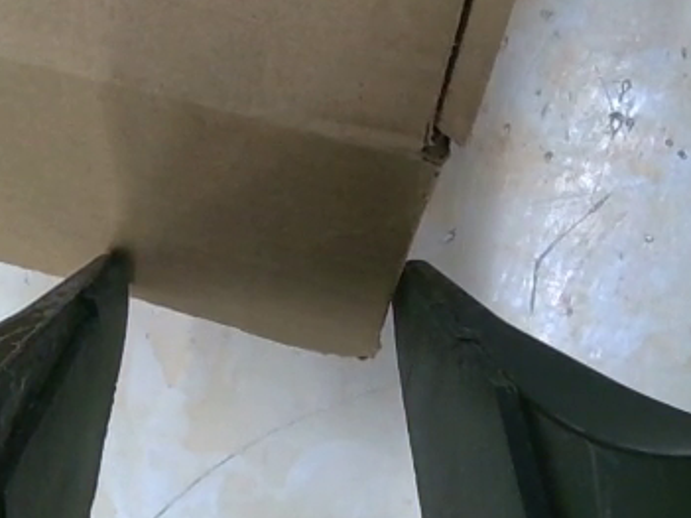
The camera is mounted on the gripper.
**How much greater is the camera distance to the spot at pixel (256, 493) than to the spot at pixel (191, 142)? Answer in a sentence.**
The front-to-back separation from the spot at pixel (191, 142) back to the spot at pixel (256, 493) is 7.0 cm.

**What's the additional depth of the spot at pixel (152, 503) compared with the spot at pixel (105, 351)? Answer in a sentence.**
The spot at pixel (152, 503) sits deeper in the scene than the spot at pixel (105, 351), by 7.6 cm.

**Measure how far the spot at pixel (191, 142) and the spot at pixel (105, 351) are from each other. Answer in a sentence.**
The direct distance between the spot at pixel (191, 142) and the spot at pixel (105, 351) works out to 3.9 cm.

